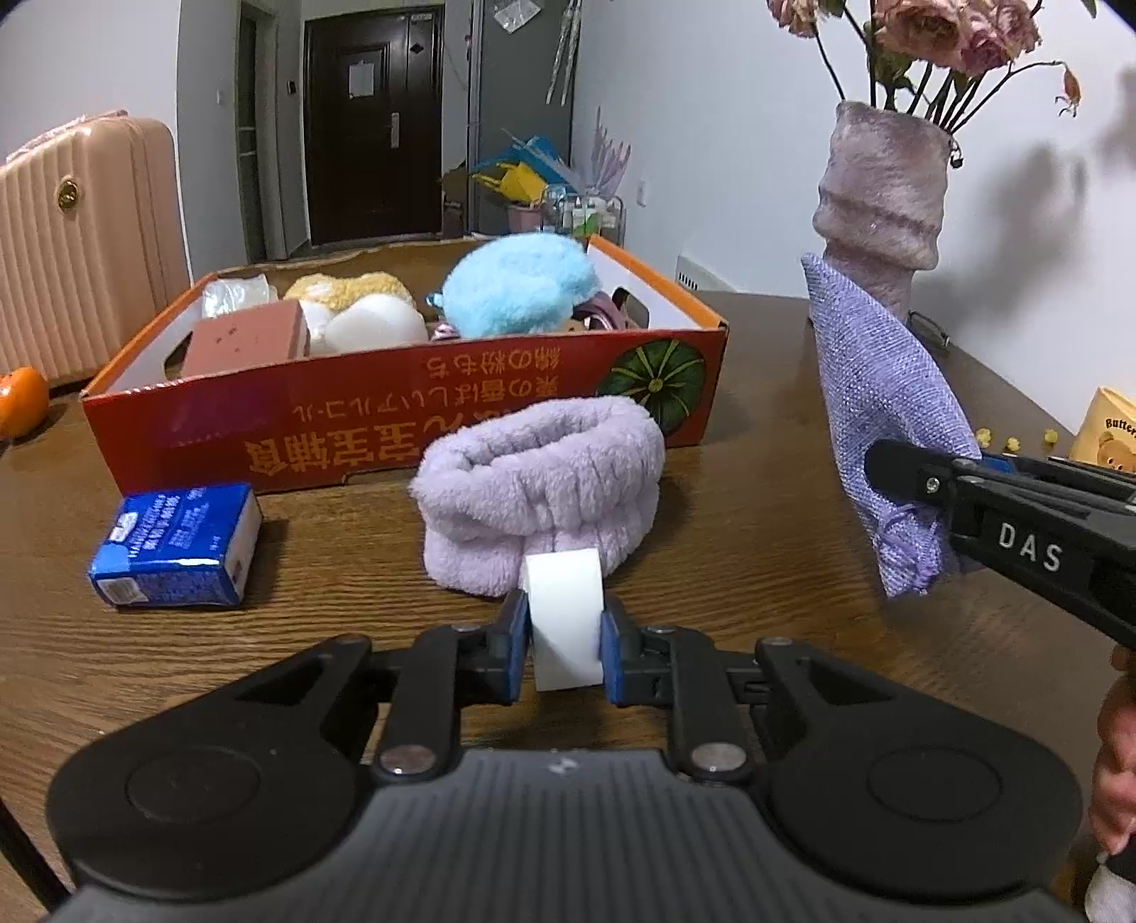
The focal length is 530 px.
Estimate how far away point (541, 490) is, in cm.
17.7
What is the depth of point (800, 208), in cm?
84.4
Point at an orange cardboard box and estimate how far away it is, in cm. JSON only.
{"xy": [317, 421], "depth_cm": 21.8}
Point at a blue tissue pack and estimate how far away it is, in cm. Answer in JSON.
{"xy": [171, 546], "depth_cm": 16.4}
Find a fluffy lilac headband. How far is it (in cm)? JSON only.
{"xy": [554, 476], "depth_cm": 17.7}
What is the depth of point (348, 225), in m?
4.000
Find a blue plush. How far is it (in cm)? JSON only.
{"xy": [522, 283], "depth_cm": 25.1}
